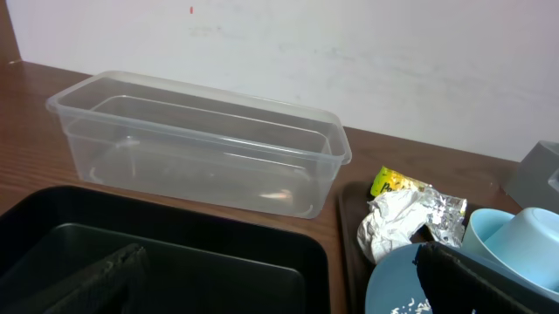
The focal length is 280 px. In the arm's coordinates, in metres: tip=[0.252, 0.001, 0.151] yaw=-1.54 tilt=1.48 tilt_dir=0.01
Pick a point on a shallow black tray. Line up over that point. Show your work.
Shallow black tray: pixel (231, 266)
Where the gripper would land: below the picture
Offset right in the picture ≈ -0.012 m
Offset up in the picture ≈ 0.116 m
Picture right, in the arm's axes = (cos(yaw), sin(yaw)) = (cos(-1.54), sin(-1.54)) = (0.031, -1.000)
Picture up, in the arm's axes = (-sin(yaw), cos(yaw)) = (1.000, 0.031)
Move = offset right · picture right + offset up · picture up = -0.012 · (0.031, -1.000) + 0.116 · (1.000, 0.031) = (0.116, 0.016) m
Target = tip + move = (0.252, 0.001) + (0.116, 0.016) = (0.368, 0.017) m
Distance to move = √(0.116² + 0.016²) = 0.117 m
Already lined up (within 0.02 m)? 0.117 ≥ 0.02, so no
